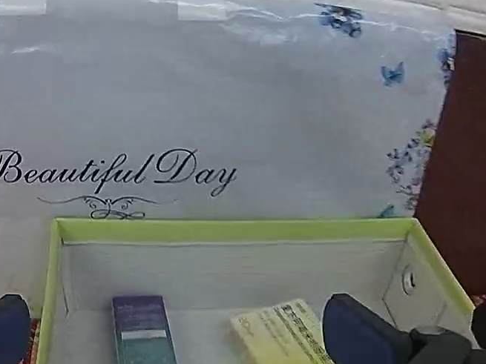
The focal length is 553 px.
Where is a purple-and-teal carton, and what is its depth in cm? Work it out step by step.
Location: (148, 348)
Edge pixels: (116, 355), (173, 348)
Size in pixels = sqrt((173 - 116)^2 + (355 - 348)^2) = 57 px
True size: about 4.0 cm
Distance from the camera = focal length * true size / size in pixels = 553 * 4.0 / 57 = 38.8 cm
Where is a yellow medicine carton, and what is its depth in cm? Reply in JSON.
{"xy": [291, 348], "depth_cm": 37.5}
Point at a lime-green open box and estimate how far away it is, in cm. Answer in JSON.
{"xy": [228, 231], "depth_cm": 39.1}
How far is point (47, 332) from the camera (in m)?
0.287
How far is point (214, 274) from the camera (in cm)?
40.8
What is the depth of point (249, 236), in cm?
39.5
